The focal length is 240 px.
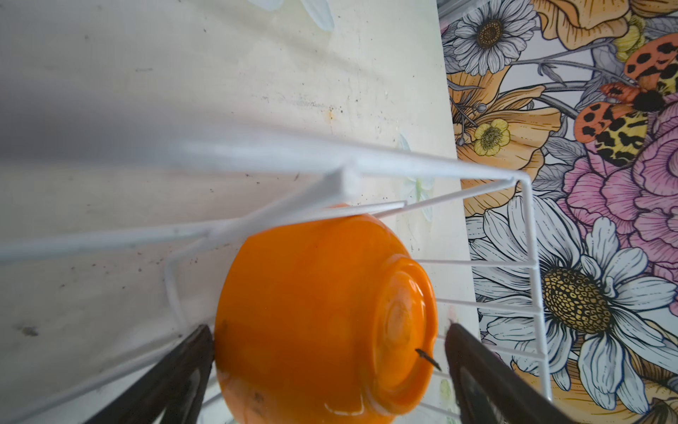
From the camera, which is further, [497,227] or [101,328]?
[497,227]

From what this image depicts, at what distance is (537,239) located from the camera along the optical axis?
420 millimetres

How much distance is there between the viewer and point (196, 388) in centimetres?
8.3

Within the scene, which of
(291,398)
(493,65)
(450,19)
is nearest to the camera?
(291,398)

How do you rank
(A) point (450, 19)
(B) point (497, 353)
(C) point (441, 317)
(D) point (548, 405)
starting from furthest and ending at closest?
(B) point (497, 353) → (A) point (450, 19) → (C) point (441, 317) → (D) point (548, 405)

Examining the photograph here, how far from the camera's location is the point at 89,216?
95mm

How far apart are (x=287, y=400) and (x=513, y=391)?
0.222 feet

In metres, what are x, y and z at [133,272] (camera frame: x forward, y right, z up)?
(0.103, -0.085, -0.028)

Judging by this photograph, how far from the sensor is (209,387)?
119mm

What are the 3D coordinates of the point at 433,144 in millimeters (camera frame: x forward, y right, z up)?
(346, 150, 81)

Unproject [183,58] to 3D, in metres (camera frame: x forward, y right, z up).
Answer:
(0.124, -0.076, 0.071)

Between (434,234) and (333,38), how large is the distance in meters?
0.253

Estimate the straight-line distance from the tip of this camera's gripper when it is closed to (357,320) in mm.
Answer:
20

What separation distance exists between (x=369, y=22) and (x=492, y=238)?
1.402 ft

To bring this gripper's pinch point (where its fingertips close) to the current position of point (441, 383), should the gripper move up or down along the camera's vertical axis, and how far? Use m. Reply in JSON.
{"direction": "down", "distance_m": 0.165}

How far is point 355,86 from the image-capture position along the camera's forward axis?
22.5cm

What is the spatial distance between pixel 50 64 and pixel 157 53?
0.039 metres

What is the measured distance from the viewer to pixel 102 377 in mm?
94

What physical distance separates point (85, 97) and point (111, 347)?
9.4 cm

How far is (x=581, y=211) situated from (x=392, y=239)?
0.459m

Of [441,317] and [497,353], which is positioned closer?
[441,317]

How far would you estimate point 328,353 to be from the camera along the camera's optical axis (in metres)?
0.080

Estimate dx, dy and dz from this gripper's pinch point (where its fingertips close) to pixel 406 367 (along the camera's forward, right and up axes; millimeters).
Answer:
(5, 32, -12)

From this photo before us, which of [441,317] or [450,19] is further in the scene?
[450,19]

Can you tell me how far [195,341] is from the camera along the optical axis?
83mm

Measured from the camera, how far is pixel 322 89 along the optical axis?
19.4cm

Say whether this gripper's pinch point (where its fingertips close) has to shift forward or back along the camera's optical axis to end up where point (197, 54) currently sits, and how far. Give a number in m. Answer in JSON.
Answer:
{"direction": "forward", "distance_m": 0.034}
